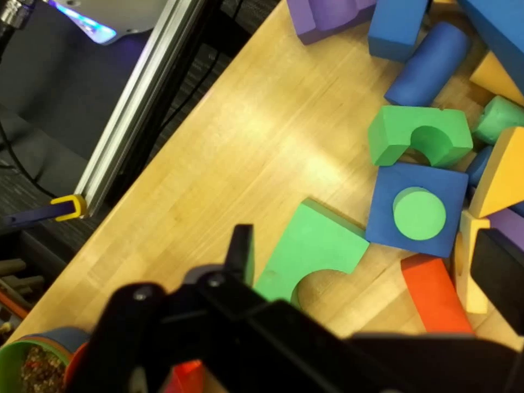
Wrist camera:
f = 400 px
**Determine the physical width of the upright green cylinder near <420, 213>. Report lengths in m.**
Probably around 0.039 m.

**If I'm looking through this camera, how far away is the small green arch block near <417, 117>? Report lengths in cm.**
It's roughly 33.3 cm from the lens.

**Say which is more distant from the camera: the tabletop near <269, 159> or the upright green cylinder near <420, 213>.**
Farther: the tabletop

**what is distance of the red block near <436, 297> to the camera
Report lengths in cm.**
The depth is 36.1 cm.

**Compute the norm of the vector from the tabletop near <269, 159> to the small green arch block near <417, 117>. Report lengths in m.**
Approximately 0.155 m.

